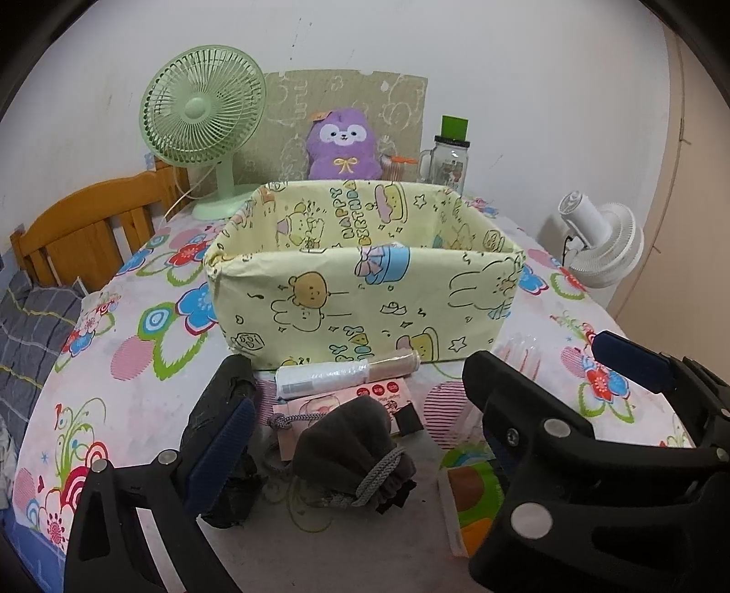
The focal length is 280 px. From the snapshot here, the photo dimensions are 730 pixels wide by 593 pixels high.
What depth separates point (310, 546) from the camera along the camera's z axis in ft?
0.365

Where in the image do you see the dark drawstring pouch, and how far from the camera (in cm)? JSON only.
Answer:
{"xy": [351, 452], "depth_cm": 12.2}

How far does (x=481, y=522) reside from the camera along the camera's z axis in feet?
0.340

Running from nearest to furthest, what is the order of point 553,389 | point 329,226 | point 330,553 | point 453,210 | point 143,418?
point 330,553 → point 143,418 → point 553,389 → point 453,210 → point 329,226

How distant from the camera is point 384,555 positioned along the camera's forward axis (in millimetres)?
110

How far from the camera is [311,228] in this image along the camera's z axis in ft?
0.896

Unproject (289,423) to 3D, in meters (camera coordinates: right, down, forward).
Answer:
(-0.048, 0.065, 0.160)

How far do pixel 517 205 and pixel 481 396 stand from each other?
0.802m

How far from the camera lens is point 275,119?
0.479 meters

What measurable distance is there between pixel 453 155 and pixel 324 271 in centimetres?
47.3

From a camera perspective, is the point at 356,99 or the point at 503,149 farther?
the point at 503,149

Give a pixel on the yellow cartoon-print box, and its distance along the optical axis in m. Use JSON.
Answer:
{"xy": [365, 278], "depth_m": 0.147}

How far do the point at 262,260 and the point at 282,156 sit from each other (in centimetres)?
54.7

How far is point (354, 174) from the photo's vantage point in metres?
0.469

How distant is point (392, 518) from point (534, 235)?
89.8cm

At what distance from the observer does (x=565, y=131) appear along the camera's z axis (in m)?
0.523

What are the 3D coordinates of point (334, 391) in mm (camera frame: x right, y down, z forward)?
(-22, 47, 178)

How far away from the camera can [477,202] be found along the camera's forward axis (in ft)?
1.883

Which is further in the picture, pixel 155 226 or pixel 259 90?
pixel 155 226
